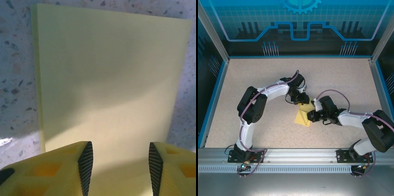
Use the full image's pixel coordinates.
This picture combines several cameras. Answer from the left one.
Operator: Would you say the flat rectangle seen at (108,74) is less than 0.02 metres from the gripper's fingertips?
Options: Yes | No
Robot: No
